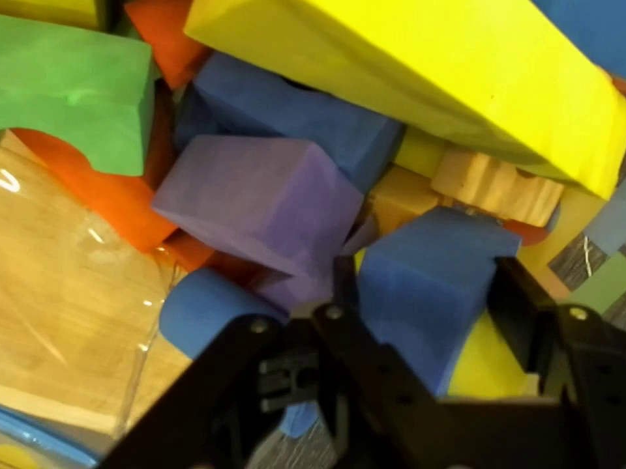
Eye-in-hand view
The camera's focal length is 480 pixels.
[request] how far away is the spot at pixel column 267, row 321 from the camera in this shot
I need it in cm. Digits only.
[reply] 11.7
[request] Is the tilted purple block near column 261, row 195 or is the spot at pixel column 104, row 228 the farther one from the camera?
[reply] spot at pixel column 104, row 228
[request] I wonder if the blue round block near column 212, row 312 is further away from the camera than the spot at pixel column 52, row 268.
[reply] no
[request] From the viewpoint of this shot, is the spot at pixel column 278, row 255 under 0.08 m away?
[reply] no
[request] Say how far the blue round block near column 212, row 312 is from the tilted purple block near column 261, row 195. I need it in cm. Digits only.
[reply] 5.2
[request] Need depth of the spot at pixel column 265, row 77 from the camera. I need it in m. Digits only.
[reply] 0.174
